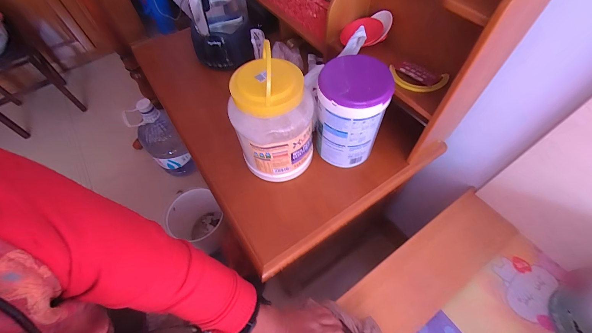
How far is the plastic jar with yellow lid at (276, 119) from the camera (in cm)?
48.7
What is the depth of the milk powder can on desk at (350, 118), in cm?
51.4
